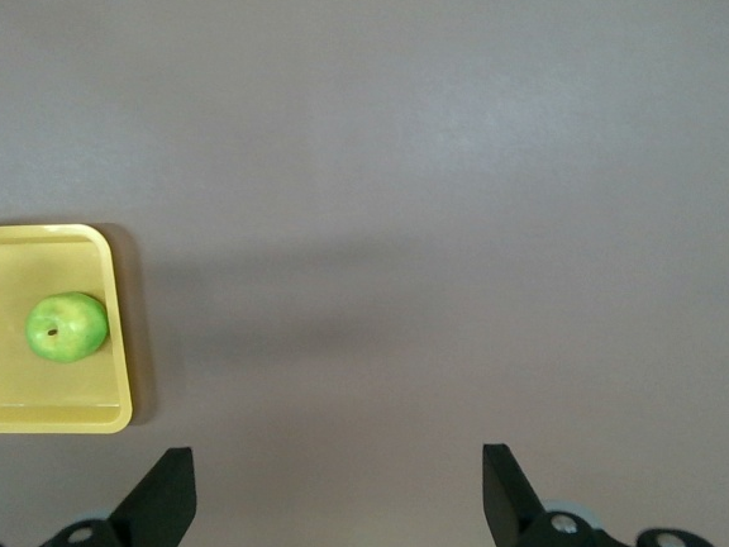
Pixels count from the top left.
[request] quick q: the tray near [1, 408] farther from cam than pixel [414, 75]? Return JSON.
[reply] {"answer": true}
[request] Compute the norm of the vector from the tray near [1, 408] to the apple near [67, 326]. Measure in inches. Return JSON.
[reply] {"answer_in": 8.4}
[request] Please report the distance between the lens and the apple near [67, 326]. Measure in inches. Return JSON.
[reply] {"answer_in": 21.6}
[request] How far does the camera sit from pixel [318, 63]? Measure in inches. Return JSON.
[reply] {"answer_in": 21.0}
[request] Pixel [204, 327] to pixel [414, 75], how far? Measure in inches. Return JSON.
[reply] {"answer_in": 15.1}
